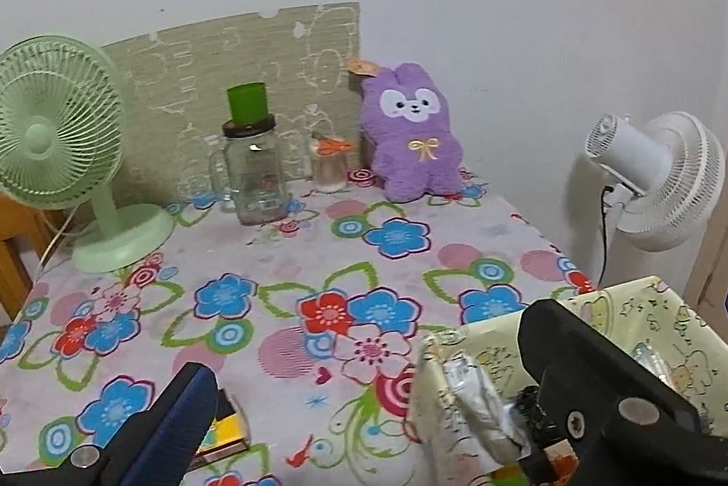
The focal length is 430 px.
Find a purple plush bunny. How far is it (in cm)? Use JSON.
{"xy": [414, 139], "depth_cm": 59.5}
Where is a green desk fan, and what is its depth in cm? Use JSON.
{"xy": [60, 143], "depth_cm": 36.4}
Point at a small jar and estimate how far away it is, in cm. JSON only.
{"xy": [331, 167], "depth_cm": 63.5}
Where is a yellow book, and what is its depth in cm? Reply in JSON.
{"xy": [223, 432], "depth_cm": 27.6}
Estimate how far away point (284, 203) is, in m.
0.585
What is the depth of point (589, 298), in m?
0.270
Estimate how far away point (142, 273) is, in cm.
49.1
